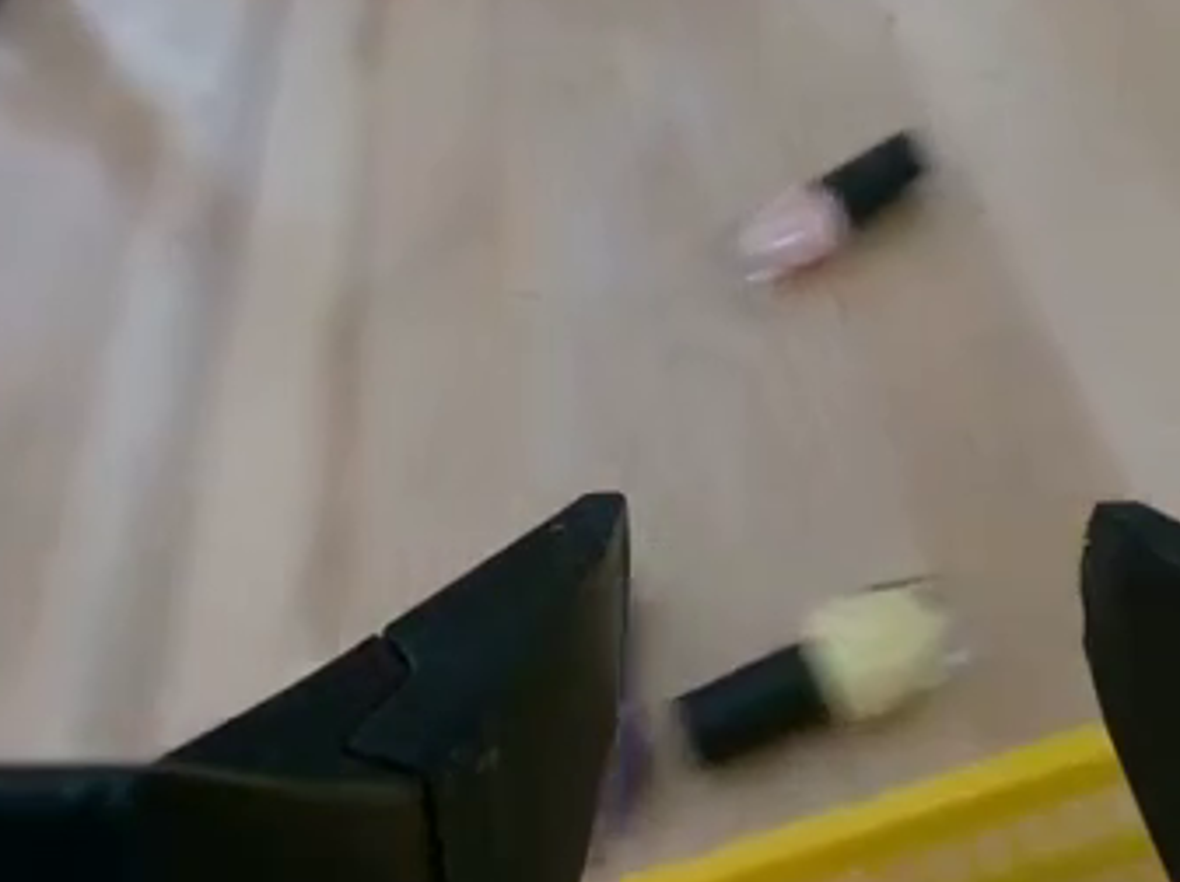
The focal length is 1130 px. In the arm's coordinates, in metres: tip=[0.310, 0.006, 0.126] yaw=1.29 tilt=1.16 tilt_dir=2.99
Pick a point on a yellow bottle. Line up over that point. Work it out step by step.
Yellow bottle: at (817, 663)
Going straight down, the gripper lands at: (962, 817)
Error right in the image ~ -0.028 m
Error up in the image ~ 0.048 m
Image right, in the arm's axes = (cos(yaw), sin(yaw)) = (cos(1.29), sin(1.29)) = (0.277, 0.961)
Image up, in the arm's axes = (-sin(yaw), cos(yaw)) = (-0.961, 0.277)
Move = error right * image right + error up * image up = -0.028 * (0.277, 0.961) + 0.048 * (-0.961, 0.277) = (-0.054, -0.014) m
New position = tip + move = (0.310, 0.006) + (-0.054, -0.014) = (0.256, -0.008) m
Length of the move = sqrt((-0.054)**2 + (-0.014)**2) = 0.056 m
Lined up already (within 0.02 m)? 0.056 >= 0.02, so no
